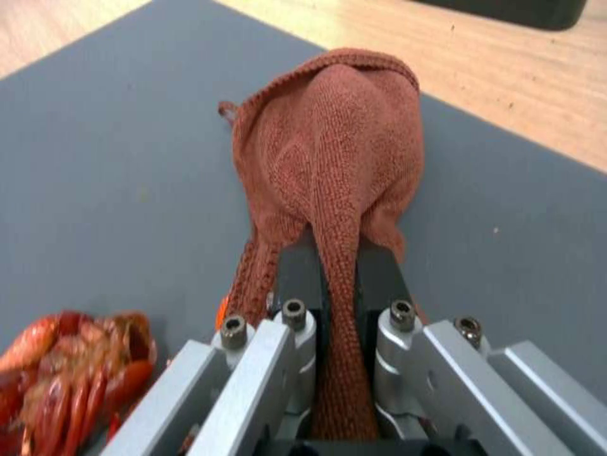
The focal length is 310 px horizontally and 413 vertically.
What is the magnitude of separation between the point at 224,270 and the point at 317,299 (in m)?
0.081

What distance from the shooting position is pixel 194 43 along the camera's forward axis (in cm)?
30.2

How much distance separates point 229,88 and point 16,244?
6.33 inches

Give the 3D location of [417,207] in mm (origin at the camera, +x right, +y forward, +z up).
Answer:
(62, 169, 10)

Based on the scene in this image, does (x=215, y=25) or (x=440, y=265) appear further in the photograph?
(x=215, y=25)

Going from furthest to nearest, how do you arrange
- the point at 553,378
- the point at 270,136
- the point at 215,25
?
the point at 215,25 → the point at 270,136 → the point at 553,378

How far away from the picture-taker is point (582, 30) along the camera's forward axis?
24.8cm

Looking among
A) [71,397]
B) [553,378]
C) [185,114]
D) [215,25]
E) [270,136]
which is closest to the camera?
[553,378]

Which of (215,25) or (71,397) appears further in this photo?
(215,25)

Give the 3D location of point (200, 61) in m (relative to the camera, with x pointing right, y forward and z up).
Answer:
(-0.095, 0.282, 0.116)

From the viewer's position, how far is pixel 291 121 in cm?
15.9

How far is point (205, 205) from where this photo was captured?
0.186 m

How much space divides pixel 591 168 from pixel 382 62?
0.127 meters

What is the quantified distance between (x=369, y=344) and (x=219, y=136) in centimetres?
16.9

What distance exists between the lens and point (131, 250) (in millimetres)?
174

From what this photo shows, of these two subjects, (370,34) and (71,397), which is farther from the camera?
(370,34)

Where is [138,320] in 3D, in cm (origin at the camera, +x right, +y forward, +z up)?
(-7.5, 13.8, -3.0)

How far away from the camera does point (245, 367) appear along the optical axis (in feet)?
0.224

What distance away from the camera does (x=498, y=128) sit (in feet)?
0.644

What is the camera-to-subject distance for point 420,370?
0.077 meters

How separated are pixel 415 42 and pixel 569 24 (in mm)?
124

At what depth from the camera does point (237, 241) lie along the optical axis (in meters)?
0.169

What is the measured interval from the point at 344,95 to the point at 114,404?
135 millimetres
